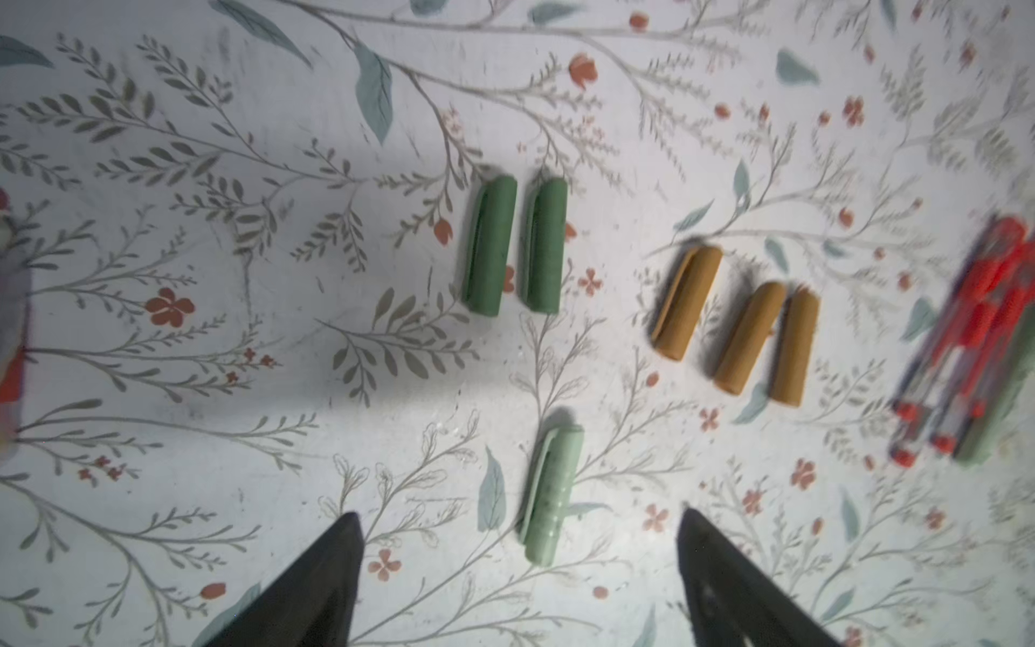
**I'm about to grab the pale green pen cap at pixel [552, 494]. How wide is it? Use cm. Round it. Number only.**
2

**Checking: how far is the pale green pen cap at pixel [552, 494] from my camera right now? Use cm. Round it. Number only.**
16

